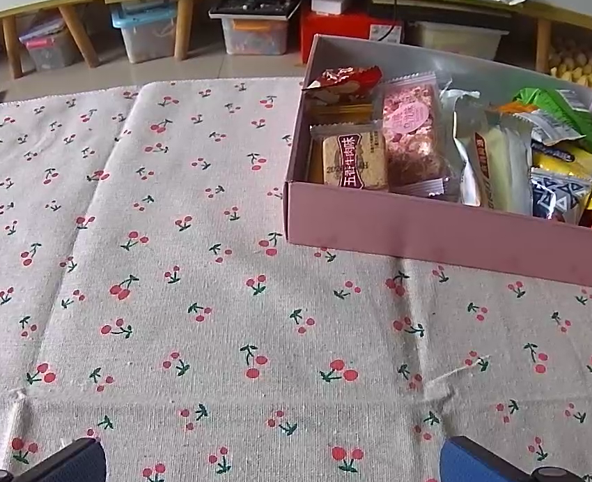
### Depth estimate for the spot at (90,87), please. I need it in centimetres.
110.5 cm

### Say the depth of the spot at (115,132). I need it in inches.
15.2 in

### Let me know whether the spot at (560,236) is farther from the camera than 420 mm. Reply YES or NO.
NO

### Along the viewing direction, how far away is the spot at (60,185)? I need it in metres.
0.342 m

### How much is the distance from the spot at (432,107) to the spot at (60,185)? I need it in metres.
0.256 m

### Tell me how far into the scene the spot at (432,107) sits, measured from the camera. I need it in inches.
12.2 in

